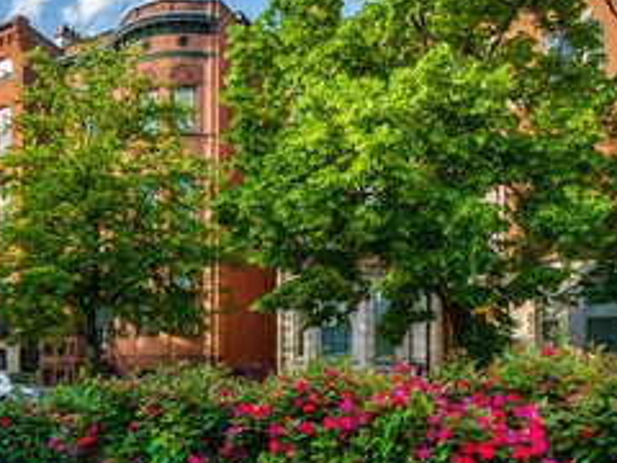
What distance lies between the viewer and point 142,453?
18.0ft

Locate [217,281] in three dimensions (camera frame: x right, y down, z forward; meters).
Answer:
(-3.59, 1.97, 26.65)

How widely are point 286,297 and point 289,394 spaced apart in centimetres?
1148

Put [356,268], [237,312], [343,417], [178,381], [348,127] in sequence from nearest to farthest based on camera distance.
[343,417], [178,381], [348,127], [356,268], [237,312]

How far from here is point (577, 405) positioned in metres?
4.11

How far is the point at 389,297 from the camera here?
1604 cm

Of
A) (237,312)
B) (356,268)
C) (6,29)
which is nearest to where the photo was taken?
(356,268)

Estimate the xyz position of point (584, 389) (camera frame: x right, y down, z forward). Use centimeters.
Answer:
(159, 95, 429)

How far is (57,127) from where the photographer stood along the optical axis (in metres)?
20.6

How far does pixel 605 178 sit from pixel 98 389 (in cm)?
1454

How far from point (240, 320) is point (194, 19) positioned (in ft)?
42.5

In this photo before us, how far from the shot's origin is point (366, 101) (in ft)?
43.6

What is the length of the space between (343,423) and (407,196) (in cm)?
881

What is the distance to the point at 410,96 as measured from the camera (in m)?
13.5

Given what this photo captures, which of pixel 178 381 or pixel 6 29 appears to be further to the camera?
pixel 6 29

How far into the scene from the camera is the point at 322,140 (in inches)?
540

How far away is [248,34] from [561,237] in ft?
28.2

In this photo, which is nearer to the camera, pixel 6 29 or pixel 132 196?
pixel 132 196

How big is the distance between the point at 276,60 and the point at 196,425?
501 inches

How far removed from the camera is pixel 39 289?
60.2 ft

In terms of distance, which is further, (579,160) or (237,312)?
(237,312)

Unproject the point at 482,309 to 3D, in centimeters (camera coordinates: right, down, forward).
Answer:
(375, 183, 1617)

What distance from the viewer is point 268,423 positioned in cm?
505
